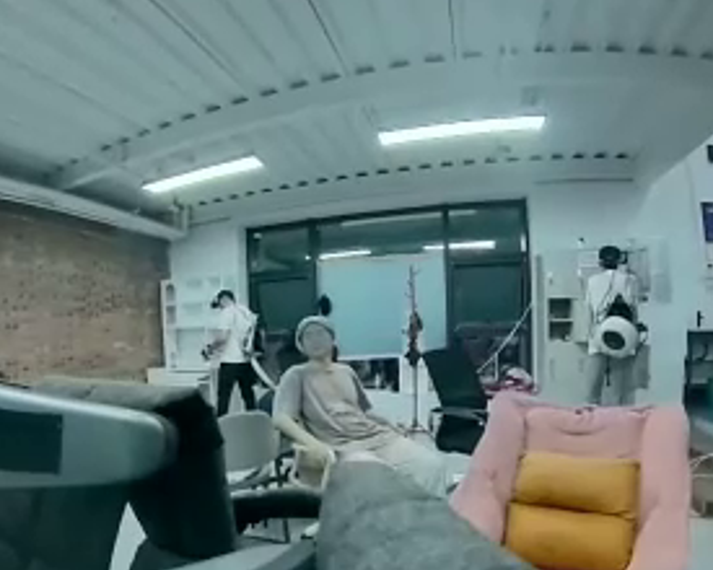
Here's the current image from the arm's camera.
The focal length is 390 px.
Question: Find the depth of point <115, 278>. Give it in feet. Number only.
Answer: 14.4

Question: How far into the scene is the armchair located at <652, 535>, counting from the camera, in feet? Number only.
Answer: 2.4

Question: Is the gap between the camera and point <449, 169> smaller than 30 ft?
Answer: yes

